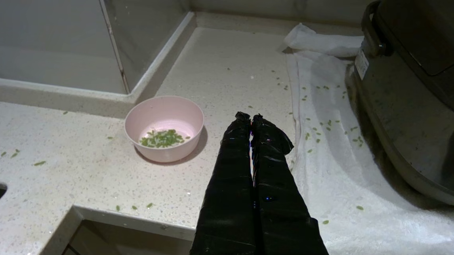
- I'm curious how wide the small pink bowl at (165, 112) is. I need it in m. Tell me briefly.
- About 0.12 meters, judging by the image.
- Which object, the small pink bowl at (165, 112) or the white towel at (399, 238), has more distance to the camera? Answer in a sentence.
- The small pink bowl is more distant.
